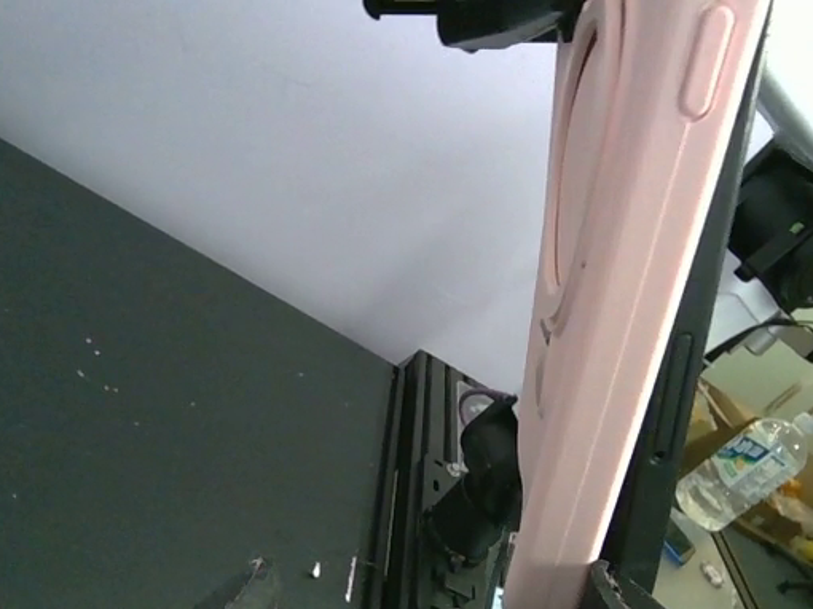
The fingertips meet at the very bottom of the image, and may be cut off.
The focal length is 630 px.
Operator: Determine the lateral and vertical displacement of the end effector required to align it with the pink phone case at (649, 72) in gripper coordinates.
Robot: right by 2.7 centimetres, up by 7.3 centimetres
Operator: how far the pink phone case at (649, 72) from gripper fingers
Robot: 8.0 centimetres
